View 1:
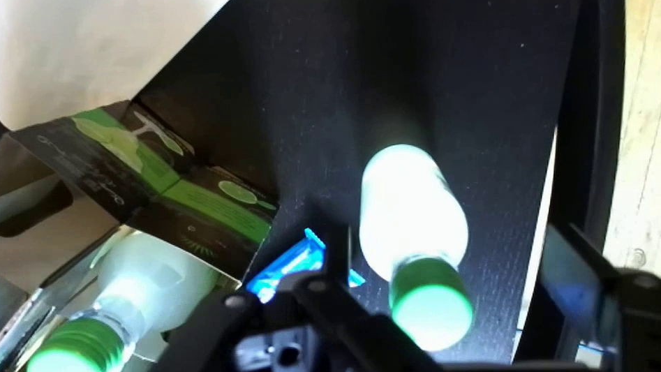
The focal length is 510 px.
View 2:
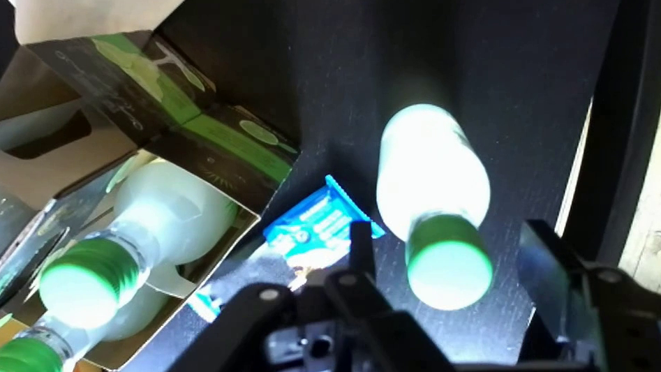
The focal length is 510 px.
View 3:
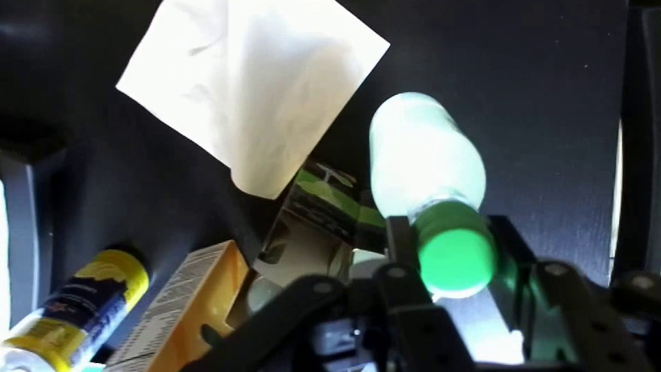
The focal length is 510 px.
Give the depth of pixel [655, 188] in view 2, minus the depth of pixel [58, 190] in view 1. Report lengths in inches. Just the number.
29.5
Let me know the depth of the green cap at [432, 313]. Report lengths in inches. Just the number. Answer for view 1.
6.3
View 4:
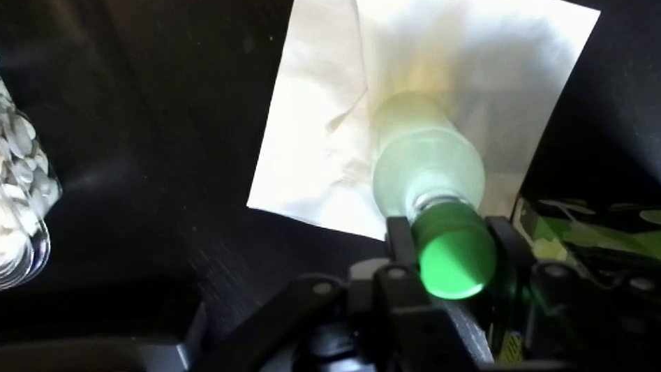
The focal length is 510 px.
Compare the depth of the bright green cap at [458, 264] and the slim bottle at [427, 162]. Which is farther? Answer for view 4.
slim bottle
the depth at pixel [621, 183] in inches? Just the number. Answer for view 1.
42.1
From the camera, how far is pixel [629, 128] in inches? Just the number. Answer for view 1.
40.8
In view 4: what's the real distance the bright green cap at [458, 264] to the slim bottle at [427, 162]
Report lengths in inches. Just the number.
2.2
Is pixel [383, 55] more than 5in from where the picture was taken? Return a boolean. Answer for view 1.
true
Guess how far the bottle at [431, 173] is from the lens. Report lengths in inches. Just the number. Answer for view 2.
8.2
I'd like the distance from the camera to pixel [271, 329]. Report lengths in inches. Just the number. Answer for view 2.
4.3
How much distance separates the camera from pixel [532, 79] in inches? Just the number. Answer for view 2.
11.4
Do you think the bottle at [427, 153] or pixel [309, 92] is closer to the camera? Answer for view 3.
bottle at [427, 153]
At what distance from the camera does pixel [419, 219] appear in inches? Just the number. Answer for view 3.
6.8
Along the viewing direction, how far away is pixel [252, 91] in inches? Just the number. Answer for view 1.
12.2
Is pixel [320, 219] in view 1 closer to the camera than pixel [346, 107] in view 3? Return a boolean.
true
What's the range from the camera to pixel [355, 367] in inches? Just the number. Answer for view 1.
3.6
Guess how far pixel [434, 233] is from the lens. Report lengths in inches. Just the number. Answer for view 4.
6.3
